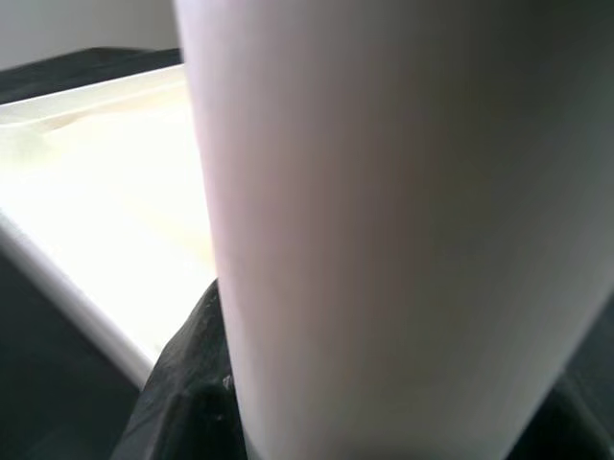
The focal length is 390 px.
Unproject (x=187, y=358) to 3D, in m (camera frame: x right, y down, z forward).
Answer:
(-0.020, 0.022, 0.063)

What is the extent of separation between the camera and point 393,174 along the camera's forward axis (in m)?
0.05

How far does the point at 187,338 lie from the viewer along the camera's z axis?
0.217ft

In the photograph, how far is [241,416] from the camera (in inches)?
2.57

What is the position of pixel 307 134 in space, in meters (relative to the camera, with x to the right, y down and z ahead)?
(0.000, -0.011, 0.047)

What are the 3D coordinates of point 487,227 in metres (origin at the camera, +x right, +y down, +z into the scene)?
(0.022, 0.000, 0.049)

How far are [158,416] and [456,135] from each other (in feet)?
0.18

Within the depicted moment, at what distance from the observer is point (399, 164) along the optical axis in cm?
4.6

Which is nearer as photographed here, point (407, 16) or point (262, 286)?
point (407, 16)

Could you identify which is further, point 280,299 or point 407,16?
point 280,299

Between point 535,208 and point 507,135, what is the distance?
11mm

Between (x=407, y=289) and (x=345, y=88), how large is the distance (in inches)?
1.07

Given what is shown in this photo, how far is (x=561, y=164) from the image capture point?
47 mm

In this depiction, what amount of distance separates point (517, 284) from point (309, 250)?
30 mm

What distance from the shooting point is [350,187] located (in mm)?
48

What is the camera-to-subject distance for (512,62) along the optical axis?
4.1 cm

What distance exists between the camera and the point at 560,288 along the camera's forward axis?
6.1 cm

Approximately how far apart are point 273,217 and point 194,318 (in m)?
0.03

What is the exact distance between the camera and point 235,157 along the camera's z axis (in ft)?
0.16
